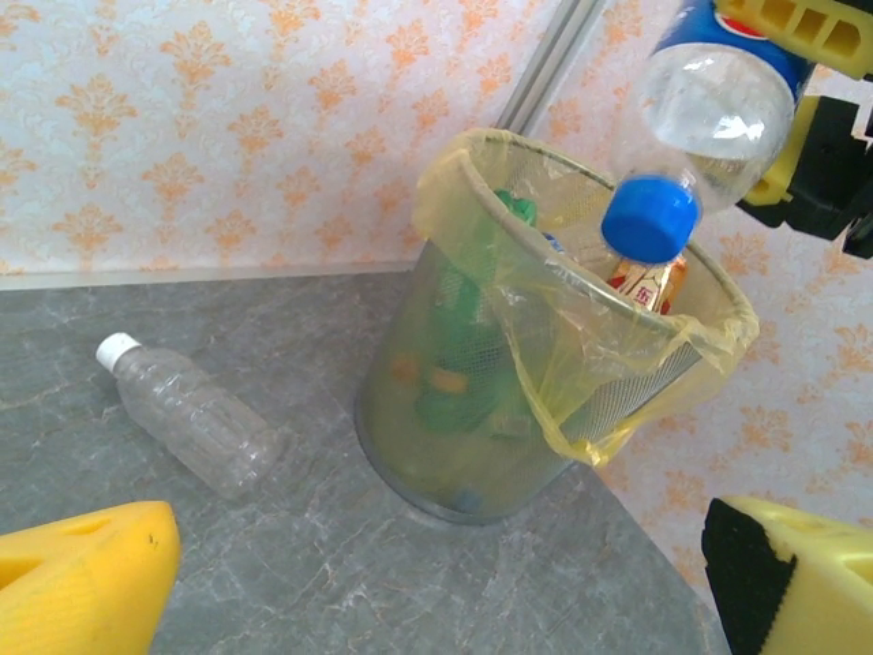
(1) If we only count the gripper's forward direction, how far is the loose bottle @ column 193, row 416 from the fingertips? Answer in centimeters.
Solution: It's 25.6 cm.
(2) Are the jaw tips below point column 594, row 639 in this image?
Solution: No.
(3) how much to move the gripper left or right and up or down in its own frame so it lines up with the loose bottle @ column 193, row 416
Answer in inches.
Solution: Move 7.1 in left and 6.3 in down.
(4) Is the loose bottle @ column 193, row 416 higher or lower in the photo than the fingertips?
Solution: In the photo, the loose bottle @ column 193, row 416 appears higher than the fingertips.
